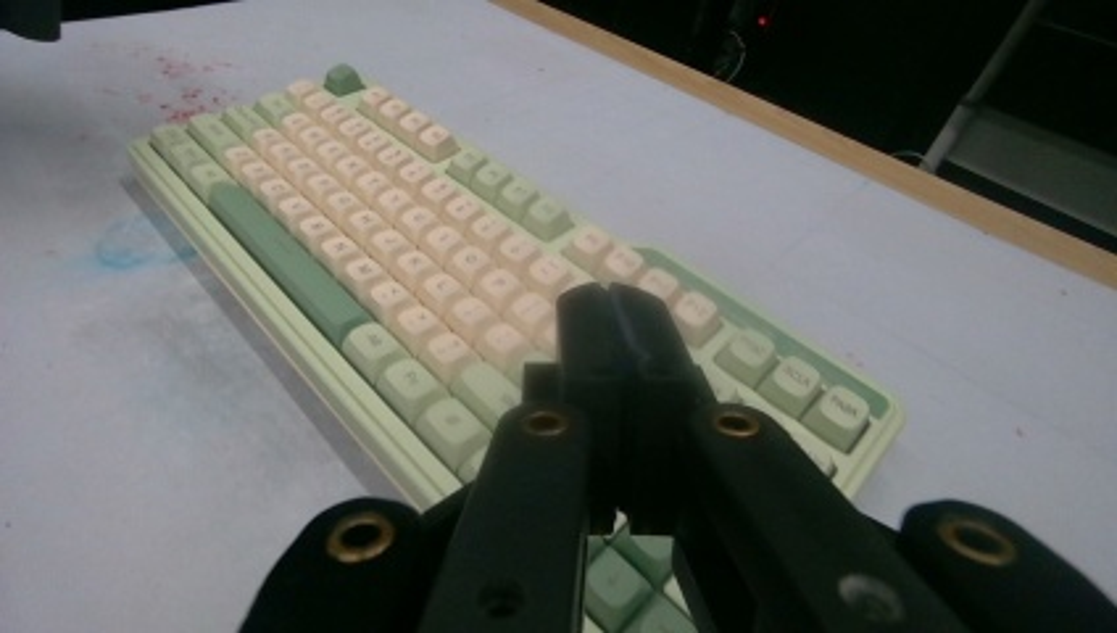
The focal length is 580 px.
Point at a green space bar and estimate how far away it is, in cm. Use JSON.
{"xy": [320, 296], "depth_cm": 22.7}
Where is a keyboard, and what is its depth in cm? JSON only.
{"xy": [396, 257], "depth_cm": 25.0}
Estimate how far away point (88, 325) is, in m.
0.239
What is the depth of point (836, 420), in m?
0.199
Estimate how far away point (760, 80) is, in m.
1.807
